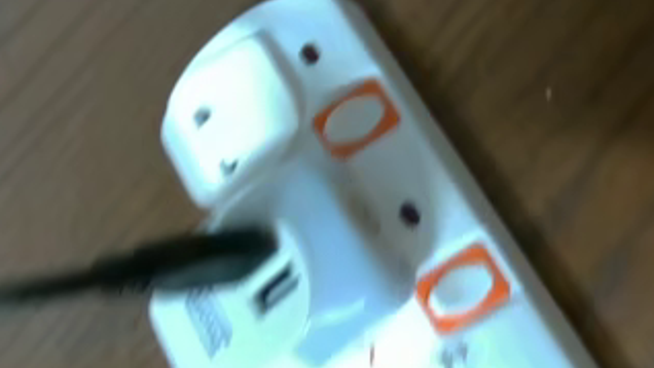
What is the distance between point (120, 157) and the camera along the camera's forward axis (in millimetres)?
271

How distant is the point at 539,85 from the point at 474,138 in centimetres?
2.4

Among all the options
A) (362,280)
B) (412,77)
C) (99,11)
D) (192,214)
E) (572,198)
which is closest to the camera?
(362,280)

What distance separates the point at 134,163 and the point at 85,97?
0.04 metres

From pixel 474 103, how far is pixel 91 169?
16.4cm

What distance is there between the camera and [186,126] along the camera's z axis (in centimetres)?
21.1

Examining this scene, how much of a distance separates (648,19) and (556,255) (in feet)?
0.21

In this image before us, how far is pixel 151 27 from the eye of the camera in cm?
26.3

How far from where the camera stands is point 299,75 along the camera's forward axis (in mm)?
192

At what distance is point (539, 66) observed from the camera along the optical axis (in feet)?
0.58

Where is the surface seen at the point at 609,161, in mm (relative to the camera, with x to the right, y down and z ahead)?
(73, -6, 165)

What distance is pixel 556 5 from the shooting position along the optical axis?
0.17 m

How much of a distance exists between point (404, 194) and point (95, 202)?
0.498ft

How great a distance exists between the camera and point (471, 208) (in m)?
0.17

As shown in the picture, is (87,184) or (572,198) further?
(87,184)

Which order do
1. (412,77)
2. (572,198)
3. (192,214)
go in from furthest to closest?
(192,214), (412,77), (572,198)

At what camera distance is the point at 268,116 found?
0.19m

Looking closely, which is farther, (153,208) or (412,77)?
(153,208)

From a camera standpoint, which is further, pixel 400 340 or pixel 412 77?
pixel 412 77

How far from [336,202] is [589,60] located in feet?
0.25

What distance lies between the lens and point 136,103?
267mm

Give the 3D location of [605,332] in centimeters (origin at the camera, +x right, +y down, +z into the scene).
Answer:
(7.2, 3.8, 16.3)

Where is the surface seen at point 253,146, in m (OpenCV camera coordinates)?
(-0.020, -0.010, 0.197)
